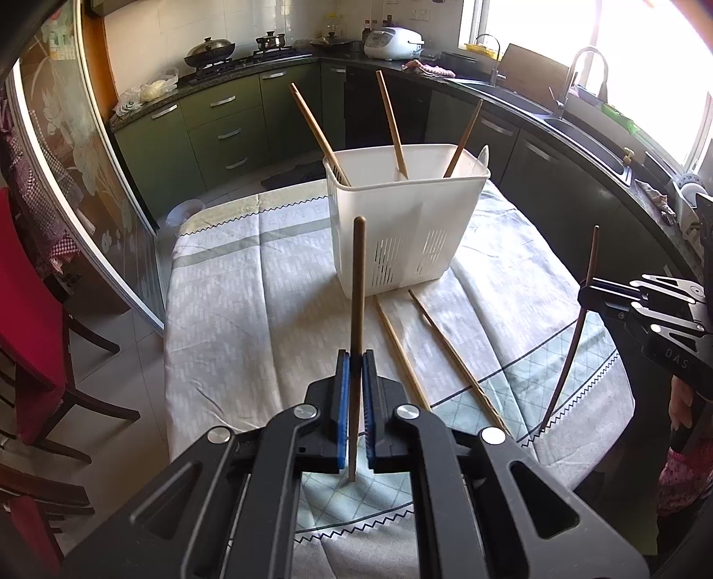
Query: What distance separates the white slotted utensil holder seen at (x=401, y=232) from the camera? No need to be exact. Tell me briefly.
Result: Maybe 24 centimeters.
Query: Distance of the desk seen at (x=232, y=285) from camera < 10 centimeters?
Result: Nope.
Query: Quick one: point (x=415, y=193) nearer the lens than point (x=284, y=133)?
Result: Yep.
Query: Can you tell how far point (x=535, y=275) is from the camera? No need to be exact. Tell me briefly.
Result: 35 centimeters or so.
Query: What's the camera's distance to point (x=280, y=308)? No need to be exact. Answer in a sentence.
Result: The depth is 31 centimeters.
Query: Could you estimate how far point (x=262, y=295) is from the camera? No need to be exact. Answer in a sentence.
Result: It's 32 centimeters away.
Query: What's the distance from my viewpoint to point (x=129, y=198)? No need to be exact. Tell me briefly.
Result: Roughly 104 centimeters.
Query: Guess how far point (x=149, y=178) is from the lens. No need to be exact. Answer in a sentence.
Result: I'd estimate 116 centimeters.
